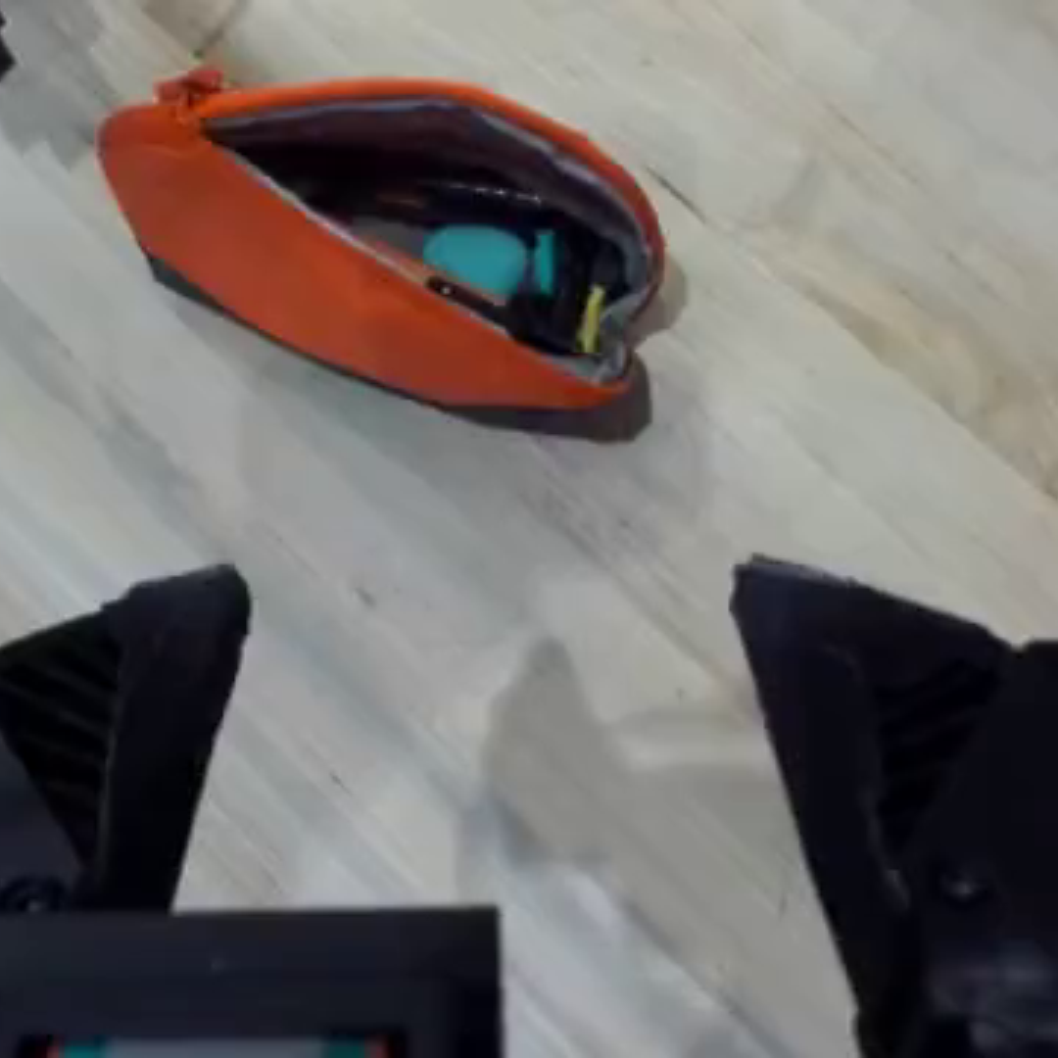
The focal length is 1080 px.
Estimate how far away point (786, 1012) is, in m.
0.403
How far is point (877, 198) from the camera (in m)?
0.426
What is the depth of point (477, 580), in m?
0.443
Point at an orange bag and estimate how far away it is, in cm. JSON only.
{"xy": [245, 166], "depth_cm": 37.1}
